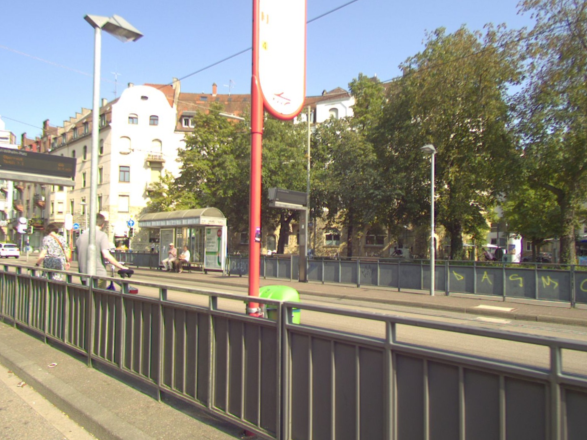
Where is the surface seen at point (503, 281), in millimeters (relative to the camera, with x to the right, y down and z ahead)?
(5250, 1512, 10763)

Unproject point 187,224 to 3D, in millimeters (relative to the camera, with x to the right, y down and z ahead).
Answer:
(-4493, 191, 17541)

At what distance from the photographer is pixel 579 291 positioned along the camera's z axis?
31.9ft

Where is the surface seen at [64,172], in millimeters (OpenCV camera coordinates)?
(-5051, -1028, 9018)

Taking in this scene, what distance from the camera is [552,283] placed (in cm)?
1013

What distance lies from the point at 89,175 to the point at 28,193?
77.6 metres

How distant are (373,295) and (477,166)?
498 inches

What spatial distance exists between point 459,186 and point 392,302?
1261cm

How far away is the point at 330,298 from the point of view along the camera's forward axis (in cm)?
1169

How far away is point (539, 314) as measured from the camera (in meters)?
8.50

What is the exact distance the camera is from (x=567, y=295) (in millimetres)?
9929

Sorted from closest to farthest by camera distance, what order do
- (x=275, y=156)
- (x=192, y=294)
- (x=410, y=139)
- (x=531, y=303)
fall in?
(x=531, y=303) < (x=192, y=294) < (x=410, y=139) < (x=275, y=156)

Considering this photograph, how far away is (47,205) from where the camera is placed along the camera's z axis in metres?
62.1

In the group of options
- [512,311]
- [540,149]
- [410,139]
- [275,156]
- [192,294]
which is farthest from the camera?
[275,156]

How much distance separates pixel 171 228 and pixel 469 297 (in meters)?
14.4

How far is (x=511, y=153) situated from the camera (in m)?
18.9

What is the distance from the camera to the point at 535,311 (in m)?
8.95

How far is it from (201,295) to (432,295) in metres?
6.52

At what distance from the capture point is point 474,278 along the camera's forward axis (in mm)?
11229

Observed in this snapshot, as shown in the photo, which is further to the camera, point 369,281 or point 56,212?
point 56,212

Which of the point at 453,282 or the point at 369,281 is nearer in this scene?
the point at 453,282

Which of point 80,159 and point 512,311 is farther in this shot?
point 80,159

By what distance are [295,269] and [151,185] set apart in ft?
128
